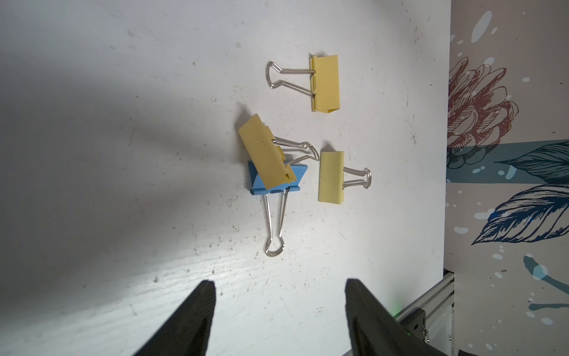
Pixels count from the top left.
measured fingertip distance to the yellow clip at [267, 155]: 8.0 cm.
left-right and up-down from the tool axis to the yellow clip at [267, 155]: 1.0 cm to the left; 3.4 cm up.
